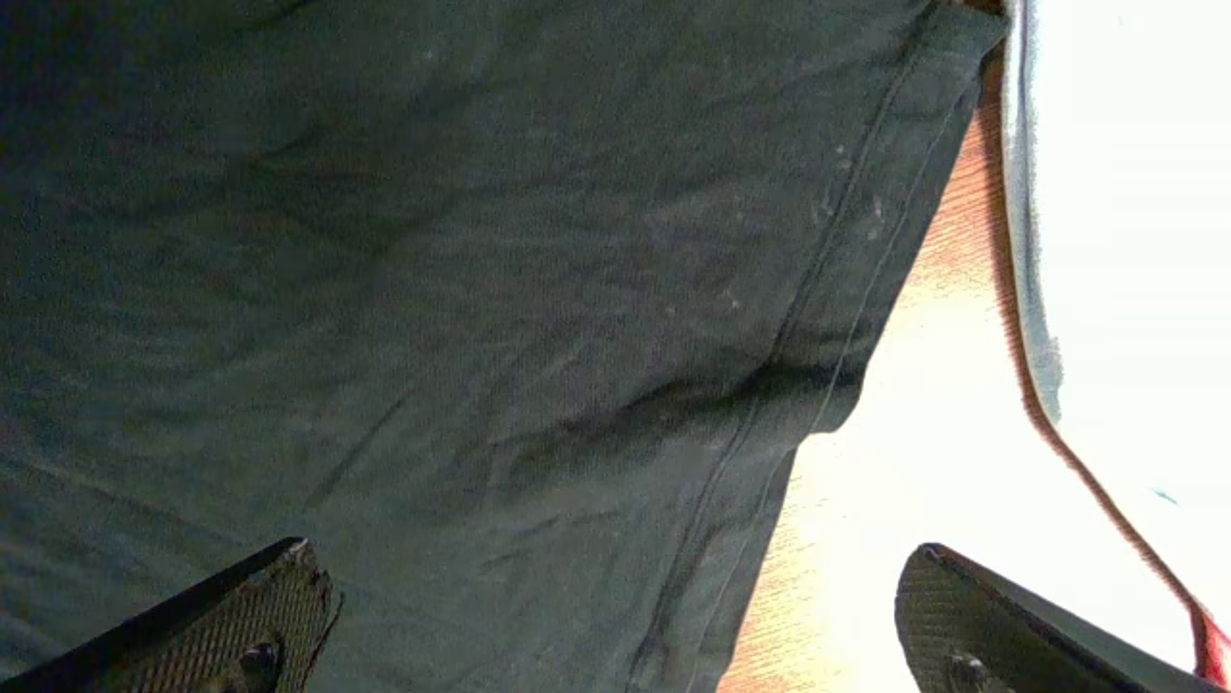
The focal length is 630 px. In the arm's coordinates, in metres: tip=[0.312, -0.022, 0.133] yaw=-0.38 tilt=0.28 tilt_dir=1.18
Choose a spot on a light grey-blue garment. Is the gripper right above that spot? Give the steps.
Light grey-blue garment: at (1118, 122)
Going straight down, the gripper lands at: (610, 382)
Error right in the image ≈ 0.173 m
Error up in the image ≈ 0.094 m
Image right, in the arm's axes = (cos(yaw), sin(yaw)) = (cos(-0.38), sin(-0.38)) = (0.929, -0.371)
Image up, in the arm's axes = (-sin(yaw), cos(yaw)) = (0.371, 0.929)
Move = error right · image right + error up · image up = 0.173 · (0.929, -0.371) + 0.094 · (0.371, 0.929) = (0.196, 0.023) m
Target = tip + move = (0.312, -0.022) + (0.196, 0.023) = (0.508, 0.001) m
Length of the move = √(0.196² + 0.023²) = 0.197 m
Lined up (within 0.02 m)? 0.197 ≥ 0.02, so no
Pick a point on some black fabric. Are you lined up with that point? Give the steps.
Black fabric: at (458, 256)
Going straight down, the gripper lands at: (610, 382)
Error right in the image ≈ -0.057 m
Error up in the image ≈ 0.047 m
Image right, in the arm's axes = (cos(yaw), sin(yaw)) = (cos(-0.38), sin(-0.38)) = (0.929, -0.371)
Image up, in the arm's axes = (-sin(yaw), cos(yaw)) = (0.371, 0.929)
Move = error right · image right + error up · image up = -0.057 · (0.929, -0.371) + 0.047 · (0.371, 0.929) = (-0.036, 0.065) m
Target = tip + move = (0.312, -0.022) + (-0.036, 0.065) = (0.276, 0.043) m
Length of the move = √((-0.036)² + 0.065²) = 0.074 m
Lined up (within 0.02 m)? 0.074 ≥ 0.02, so no
